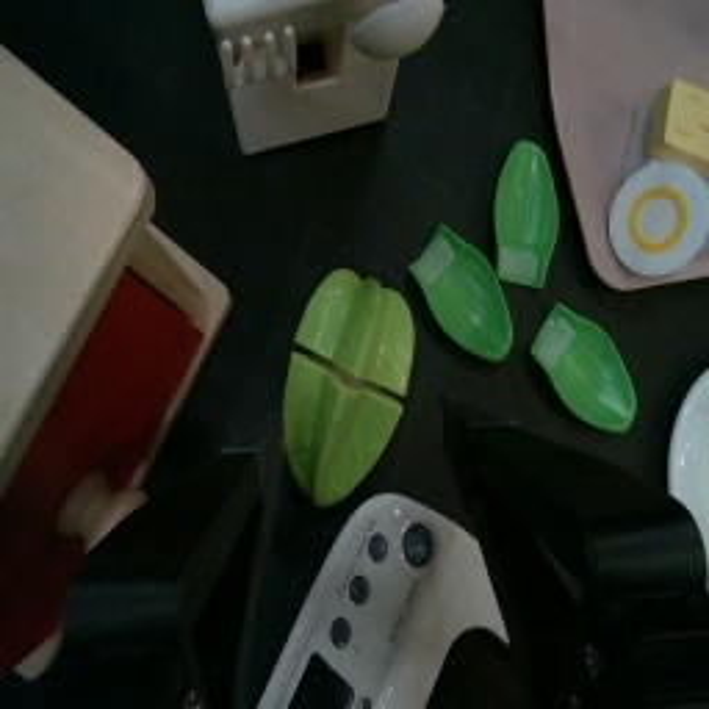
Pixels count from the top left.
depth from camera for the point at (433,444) 18.2 cm.
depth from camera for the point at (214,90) 18.9 cm.
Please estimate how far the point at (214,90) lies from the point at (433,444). 14.9 cm.
